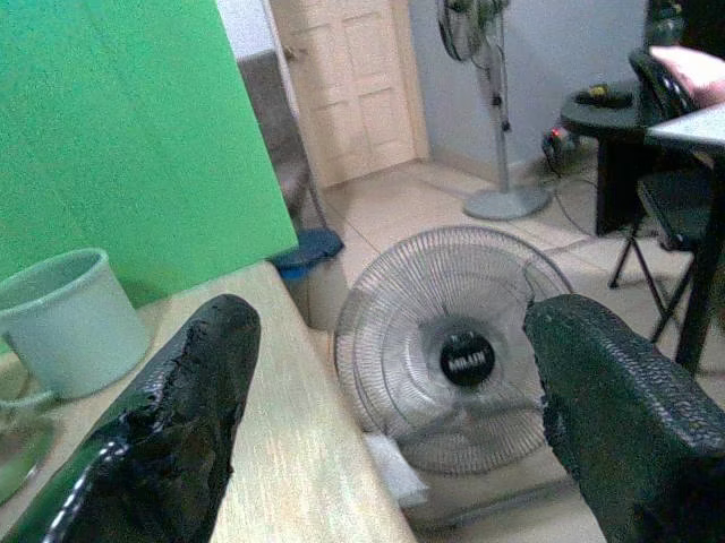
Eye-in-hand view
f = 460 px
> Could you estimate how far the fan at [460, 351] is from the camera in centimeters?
74.8 centimeters
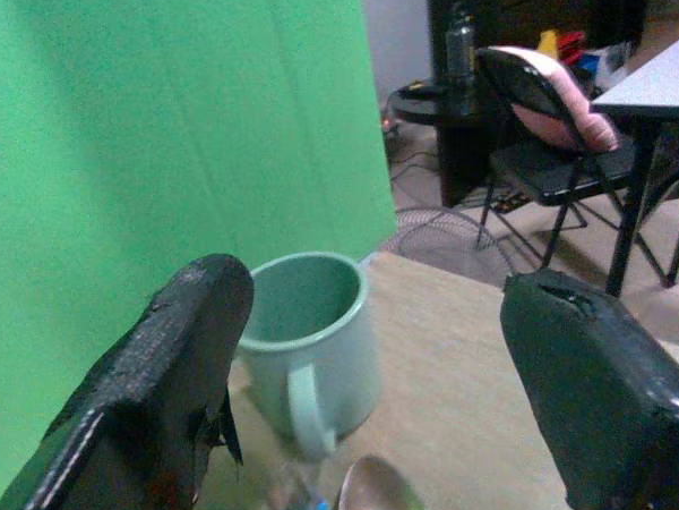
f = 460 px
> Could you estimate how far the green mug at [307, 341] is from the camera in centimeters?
22.6 centimeters
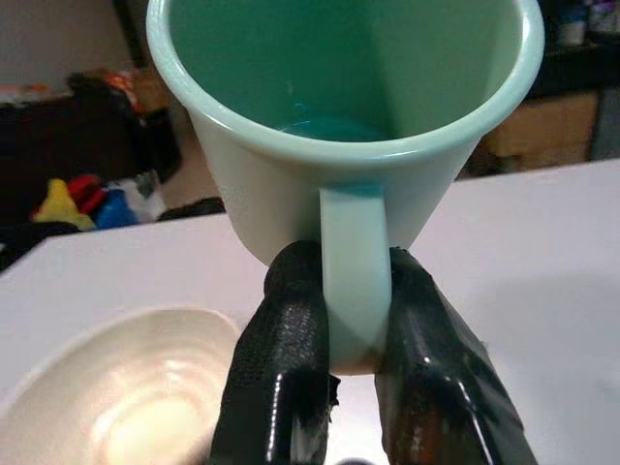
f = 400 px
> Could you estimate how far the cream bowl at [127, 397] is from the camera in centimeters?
31.1 centimeters
